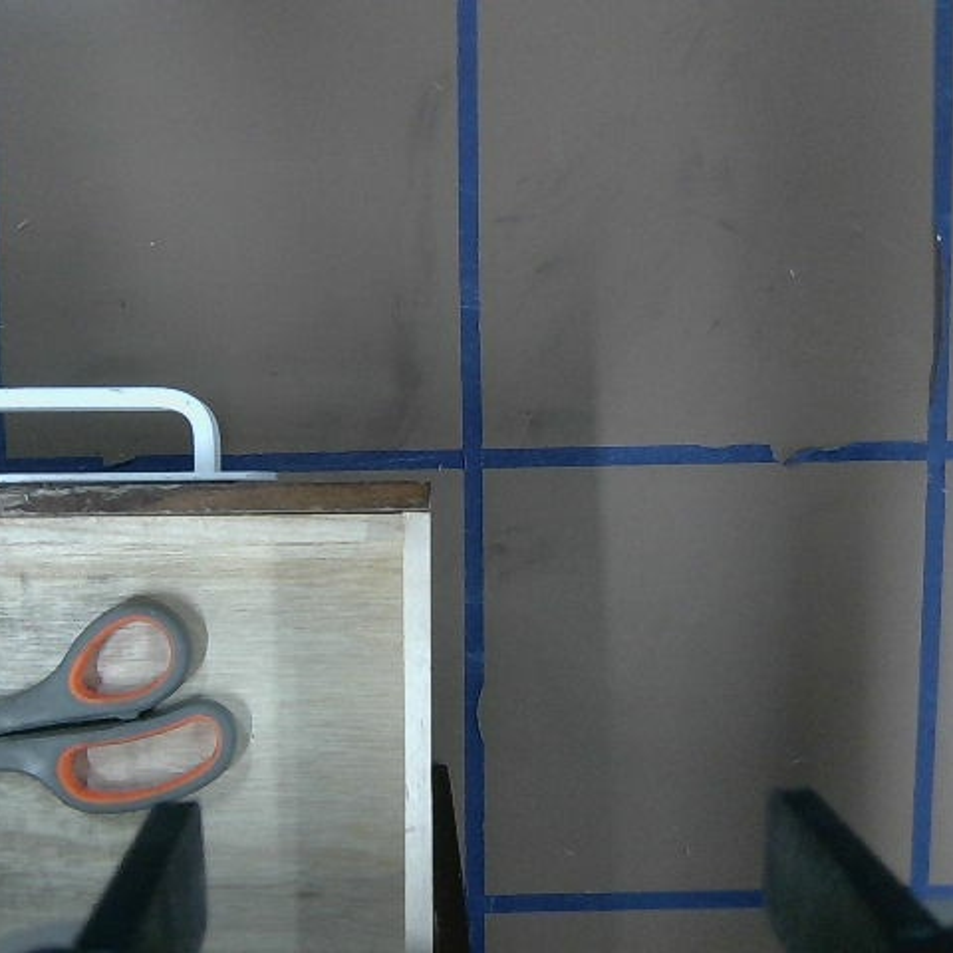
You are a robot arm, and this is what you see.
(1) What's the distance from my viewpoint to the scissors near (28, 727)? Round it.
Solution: 36 cm
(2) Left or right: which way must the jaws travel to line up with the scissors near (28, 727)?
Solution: Left
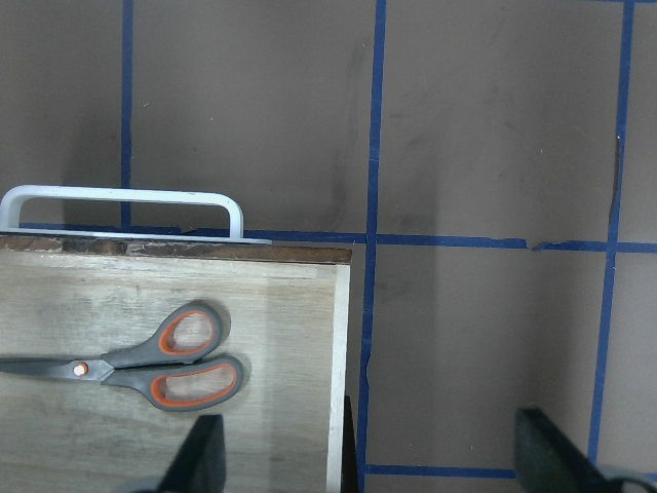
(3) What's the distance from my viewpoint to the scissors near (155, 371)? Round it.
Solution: 36 cm
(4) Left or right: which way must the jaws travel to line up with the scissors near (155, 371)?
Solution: Left
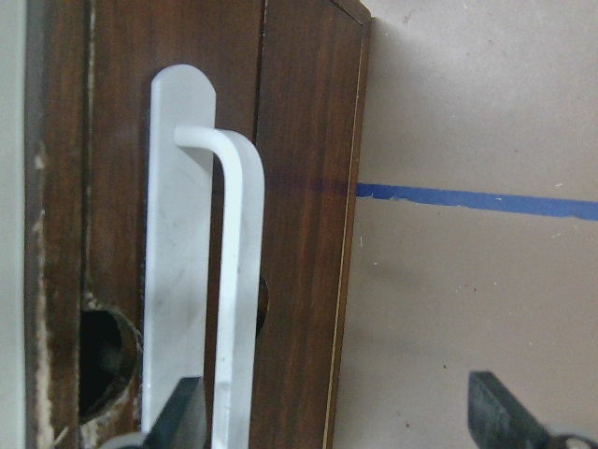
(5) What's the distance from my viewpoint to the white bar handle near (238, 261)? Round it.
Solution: 14 cm
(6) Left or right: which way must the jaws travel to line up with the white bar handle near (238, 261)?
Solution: Left
